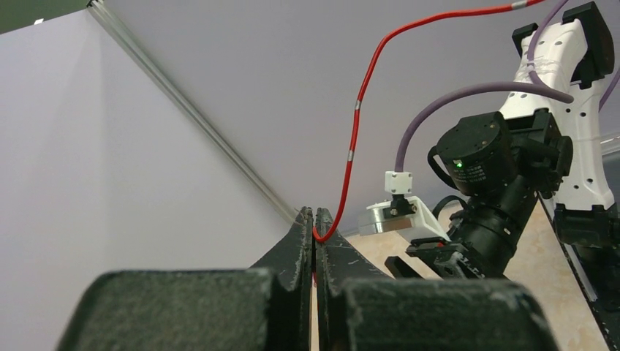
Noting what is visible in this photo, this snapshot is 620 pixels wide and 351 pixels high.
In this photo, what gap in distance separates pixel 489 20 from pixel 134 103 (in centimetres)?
85.2

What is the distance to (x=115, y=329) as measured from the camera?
0.030 m

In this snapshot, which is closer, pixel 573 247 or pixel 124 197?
pixel 573 247

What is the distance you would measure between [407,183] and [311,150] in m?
0.687

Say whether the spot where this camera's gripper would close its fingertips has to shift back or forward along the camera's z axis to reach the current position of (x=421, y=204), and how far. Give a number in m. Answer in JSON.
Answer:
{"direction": "forward", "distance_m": 0.130}

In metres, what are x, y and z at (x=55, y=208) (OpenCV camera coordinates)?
(-0.499, 0.063, 0.601)

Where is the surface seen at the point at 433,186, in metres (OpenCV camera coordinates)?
(0.345, 0.031, 0.917)

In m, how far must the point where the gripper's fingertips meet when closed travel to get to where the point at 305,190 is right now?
0.901

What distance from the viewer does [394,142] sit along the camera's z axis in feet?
2.829

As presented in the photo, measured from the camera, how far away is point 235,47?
2.625 ft

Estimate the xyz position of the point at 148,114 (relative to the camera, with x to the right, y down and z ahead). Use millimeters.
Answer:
(-443, -163, 837)

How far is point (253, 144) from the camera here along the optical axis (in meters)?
0.979

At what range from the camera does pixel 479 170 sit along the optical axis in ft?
0.906

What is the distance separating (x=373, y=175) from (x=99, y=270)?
27.99 inches

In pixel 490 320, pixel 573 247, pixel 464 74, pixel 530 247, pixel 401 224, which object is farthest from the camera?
pixel 464 74

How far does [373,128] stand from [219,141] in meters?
0.475

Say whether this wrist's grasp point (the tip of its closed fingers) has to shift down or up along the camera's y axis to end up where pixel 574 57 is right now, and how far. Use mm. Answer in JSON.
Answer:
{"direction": "up", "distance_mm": 175}

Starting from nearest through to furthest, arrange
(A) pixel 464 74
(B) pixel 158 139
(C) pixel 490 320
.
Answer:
(C) pixel 490 320 → (A) pixel 464 74 → (B) pixel 158 139

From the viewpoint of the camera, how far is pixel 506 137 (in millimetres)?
281

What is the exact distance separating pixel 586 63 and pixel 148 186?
2.860 ft

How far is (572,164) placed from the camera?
48.5cm

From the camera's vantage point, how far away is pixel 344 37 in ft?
2.372

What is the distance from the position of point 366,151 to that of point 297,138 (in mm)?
203

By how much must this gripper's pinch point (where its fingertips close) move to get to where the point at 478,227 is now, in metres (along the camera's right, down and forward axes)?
(0.152, 0.029, 0.142)

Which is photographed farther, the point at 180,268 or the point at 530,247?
the point at 180,268

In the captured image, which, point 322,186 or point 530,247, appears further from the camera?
point 322,186

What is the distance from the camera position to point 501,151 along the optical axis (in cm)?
27.2
